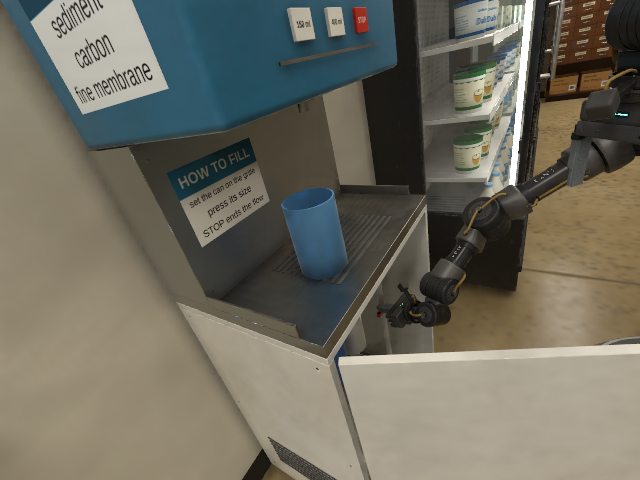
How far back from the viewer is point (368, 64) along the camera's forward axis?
633mm

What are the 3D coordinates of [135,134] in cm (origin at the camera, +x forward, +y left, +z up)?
(46.1, 27.9, 15.9)

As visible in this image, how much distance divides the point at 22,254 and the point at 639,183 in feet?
11.051

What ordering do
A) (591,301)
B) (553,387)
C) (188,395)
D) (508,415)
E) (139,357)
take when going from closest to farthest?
(553,387), (508,415), (139,357), (188,395), (591,301)

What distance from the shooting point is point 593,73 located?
14.157 feet

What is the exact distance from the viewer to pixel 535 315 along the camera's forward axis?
1.471 metres

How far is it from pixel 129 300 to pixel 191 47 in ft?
1.862

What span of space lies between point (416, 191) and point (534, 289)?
813mm

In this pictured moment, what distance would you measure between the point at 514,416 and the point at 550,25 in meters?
6.141

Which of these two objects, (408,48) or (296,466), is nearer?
(296,466)

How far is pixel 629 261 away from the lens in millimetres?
1631

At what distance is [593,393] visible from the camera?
18.53 inches

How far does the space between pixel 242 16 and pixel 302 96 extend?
5.26 inches

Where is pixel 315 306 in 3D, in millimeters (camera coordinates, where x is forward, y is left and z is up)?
(592, 9, -129)

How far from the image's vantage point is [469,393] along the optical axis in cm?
50.6

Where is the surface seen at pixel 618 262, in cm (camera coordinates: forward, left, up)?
(164.2, -160.4, -12.1)

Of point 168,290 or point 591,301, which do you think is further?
point 591,301

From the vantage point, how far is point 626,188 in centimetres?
222.9

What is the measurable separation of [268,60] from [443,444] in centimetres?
73.1

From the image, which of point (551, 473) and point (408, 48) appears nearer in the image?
point (551, 473)

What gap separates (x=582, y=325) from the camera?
4.501ft

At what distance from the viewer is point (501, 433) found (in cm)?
55.3

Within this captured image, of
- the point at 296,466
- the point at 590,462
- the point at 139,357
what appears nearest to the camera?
the point at 590,462
